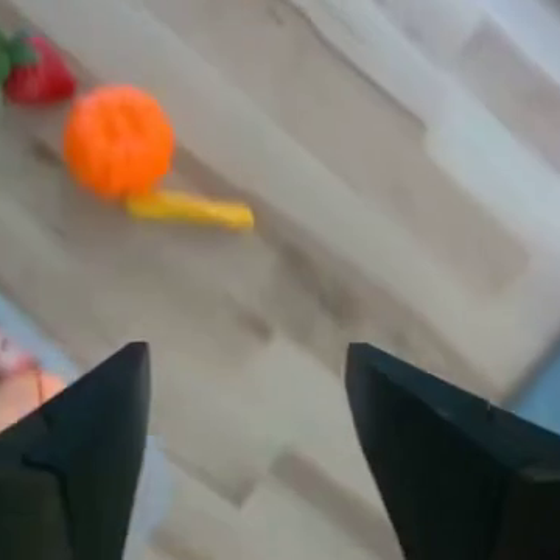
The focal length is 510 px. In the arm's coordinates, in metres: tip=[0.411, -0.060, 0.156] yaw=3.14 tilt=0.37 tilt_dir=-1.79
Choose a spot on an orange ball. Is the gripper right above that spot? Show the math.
Orange ball: pixel (120, 139)
Going straight down, the gripper lands at: (210, 313)
Offset right in the picture ≈ -0.044 m
Offset up in the picture ≈ 0.082 m
Picture right, in the arm's axes = (cos(yaw), sin(yaw)) = (cos(3.14), sin(3.14)) = (-1.000, 0.002)
Picture up, in the arm's axes = (-sin(yaw), cos(yaw)) = (-0.002, -1.000)
Move = offset right × picture right + offset up × picture up = -0.044 × (-1.000, 0.002) + 0.082 × (-0.002, -1.000) = (0.044, -0.082) m
New position = tip + move = (0.411, -0.060) + (0.044, -0.082) = (0.455, -0.142) m
Distance to move = √(0.044² + (-0.082)²) = 0.093 m
Lined up (within 0.02 m)? 0.093 ≥ 0.02, so no
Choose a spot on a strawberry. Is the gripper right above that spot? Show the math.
Strawberry: pixel (30, 70)
Going straight down, the gripper lands at: (210, 313)
Offset right in the picture ≈ -0.087 m
Offset up in the picture ≈ 0.115 m
Picture right, in the arm's axes = (cos(yaw), sin(yaw)) = (cos(3.14), sin(3.14)) = (-1.000, 0.002)
Picture up, in the arm's axes = (-sin(yaw), cos(yaw)) = (-0.002, -1.000)
Move = offset right × picture right + offset up × picture up = -0.087 × (-1.000, 0.002) + 0.115 × (-0.002, -1.000) = (0.087, -0.115) m
New position = tip + move = (0.411, -0.060) + (0.087, -0.115) = (0.498, -0.175) m
Distance to move = √(0.087² + (-0.115)²) = 0.144 m
Lined up (within 0.02 m)? 0.144 ≥ 0.02, so no
